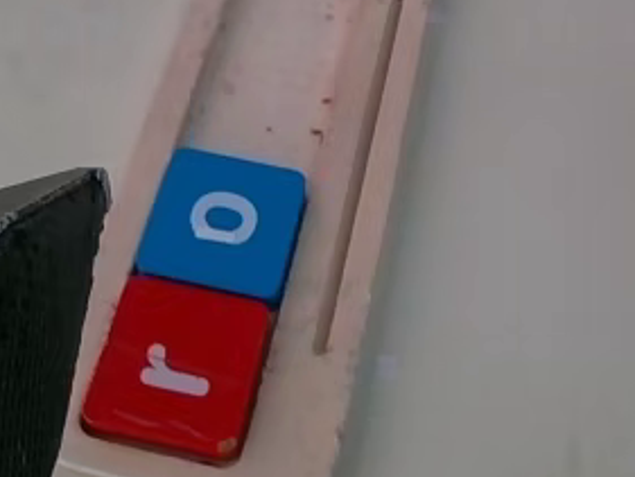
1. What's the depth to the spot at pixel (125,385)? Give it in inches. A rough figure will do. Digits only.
7
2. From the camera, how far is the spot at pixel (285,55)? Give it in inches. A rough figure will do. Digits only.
9
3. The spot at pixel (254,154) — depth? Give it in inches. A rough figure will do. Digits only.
8
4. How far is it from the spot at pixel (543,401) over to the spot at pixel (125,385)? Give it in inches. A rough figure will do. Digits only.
3
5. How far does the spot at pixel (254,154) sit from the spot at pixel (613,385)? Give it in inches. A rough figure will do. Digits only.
4
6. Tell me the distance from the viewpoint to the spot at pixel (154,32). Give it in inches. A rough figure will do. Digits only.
9
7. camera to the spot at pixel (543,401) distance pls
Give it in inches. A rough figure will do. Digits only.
7
